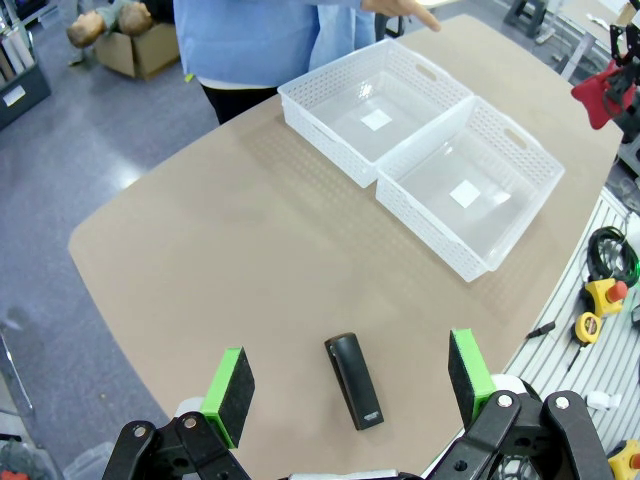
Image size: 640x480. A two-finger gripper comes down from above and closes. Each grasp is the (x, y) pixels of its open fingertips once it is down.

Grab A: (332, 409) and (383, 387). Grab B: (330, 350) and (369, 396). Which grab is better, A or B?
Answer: A

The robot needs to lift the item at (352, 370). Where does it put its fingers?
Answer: [[332, 387], [372, 373]]

